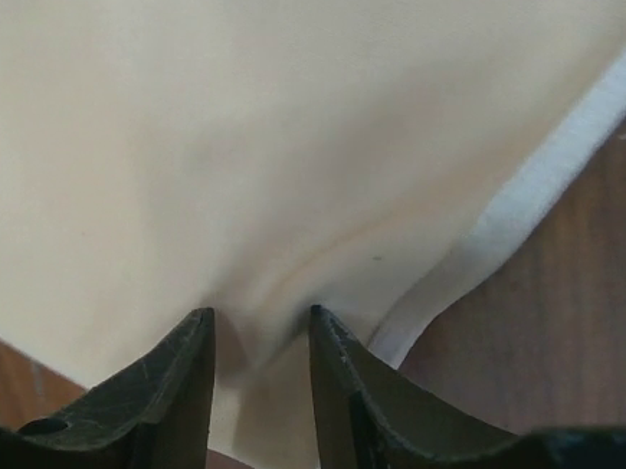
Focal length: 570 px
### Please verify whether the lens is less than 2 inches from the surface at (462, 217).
No

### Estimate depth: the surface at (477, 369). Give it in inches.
5.9 inches

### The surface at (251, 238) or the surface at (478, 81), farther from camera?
The surface at (251, 238)

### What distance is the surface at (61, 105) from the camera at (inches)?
5.8 inches

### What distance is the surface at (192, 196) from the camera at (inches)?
5.8 inches

